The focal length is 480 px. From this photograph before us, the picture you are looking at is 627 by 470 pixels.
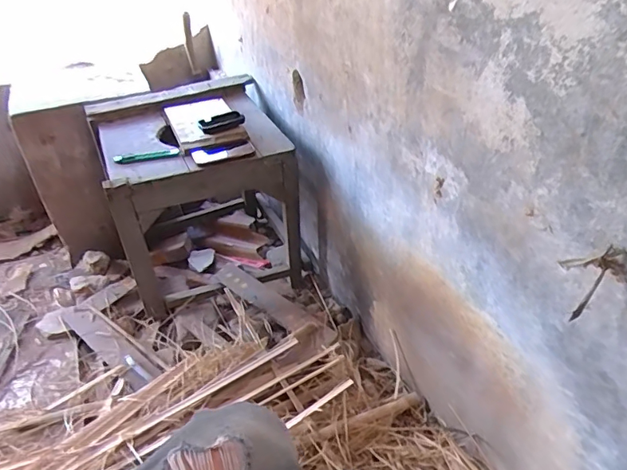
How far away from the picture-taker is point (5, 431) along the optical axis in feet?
3.36

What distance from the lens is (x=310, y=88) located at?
104.7 cm

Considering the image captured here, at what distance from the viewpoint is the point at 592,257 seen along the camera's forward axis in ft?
1.72

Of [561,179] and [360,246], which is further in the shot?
[360,246]

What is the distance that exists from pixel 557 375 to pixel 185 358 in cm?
77.7

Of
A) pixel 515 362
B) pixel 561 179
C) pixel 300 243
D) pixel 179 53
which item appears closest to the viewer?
pixel 561 179

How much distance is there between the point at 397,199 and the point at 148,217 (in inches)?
22.53

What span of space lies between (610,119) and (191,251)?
1247mm

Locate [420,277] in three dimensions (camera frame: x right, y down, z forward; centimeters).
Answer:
(19.4, 7.7, 87.2)

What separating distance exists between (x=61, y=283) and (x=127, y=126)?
1.648 ft

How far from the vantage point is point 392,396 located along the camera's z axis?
3.444 ft

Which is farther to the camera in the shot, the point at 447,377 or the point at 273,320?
the point at 273,320

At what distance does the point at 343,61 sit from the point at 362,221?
0.33m

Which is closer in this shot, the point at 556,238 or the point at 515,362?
the point at 556,238

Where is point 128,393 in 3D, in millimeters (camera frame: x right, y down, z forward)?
(-414, 353, 1077)

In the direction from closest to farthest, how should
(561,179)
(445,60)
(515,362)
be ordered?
(561,179), (445,60), (515,362)

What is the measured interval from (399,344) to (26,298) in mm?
1057

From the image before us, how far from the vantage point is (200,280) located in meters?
1.38

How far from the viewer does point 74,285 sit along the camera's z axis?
4.501 ft

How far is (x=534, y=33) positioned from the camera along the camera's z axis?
507mm

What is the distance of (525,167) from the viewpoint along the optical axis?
22.66 inches

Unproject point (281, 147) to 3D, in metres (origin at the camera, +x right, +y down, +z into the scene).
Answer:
(-0.076, -0.210, 1.158)

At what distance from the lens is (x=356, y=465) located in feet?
2.98
